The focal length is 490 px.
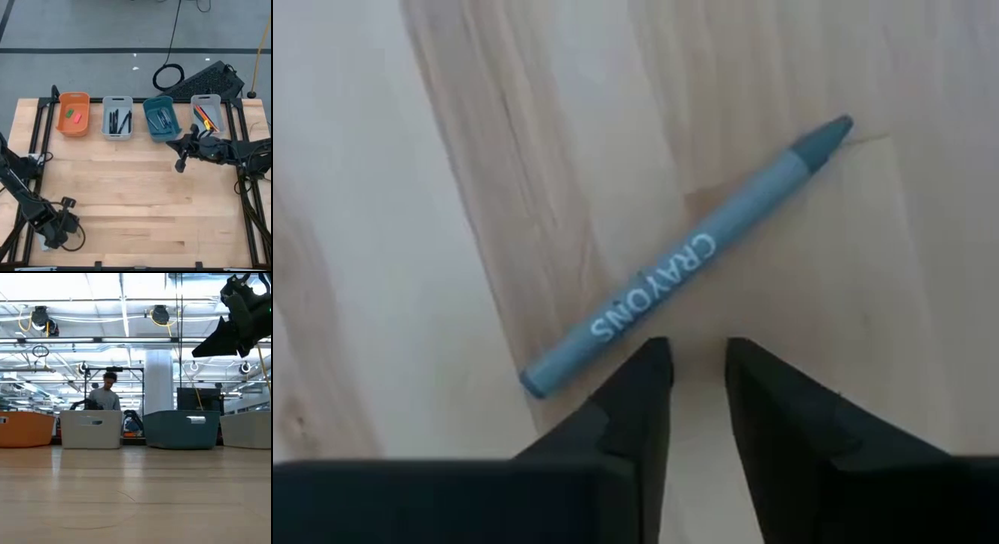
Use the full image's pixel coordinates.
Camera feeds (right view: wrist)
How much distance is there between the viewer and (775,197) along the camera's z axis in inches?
3.71

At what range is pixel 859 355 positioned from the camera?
0.10m

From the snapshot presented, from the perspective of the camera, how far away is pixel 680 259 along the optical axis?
9.4 cm

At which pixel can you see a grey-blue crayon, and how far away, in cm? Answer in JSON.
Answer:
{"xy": [688, 261], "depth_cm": 9.5}

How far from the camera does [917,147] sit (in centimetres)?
9.6

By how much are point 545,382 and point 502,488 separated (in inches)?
2.48

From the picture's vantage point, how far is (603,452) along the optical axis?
6.0cm

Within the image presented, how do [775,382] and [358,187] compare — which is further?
[358,187]

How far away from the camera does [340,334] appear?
106 millimetres

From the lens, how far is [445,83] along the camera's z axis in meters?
0.10

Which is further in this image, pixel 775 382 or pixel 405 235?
pixel 405 235

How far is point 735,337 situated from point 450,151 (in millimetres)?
70

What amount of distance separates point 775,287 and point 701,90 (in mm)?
42

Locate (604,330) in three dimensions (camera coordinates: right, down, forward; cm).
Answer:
(-0.6, 1.1, 9.6)

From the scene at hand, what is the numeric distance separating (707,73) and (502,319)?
0.07m

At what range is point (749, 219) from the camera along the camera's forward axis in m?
0.10

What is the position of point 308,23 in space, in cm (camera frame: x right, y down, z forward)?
(-6.5, -5.0, 10.0)
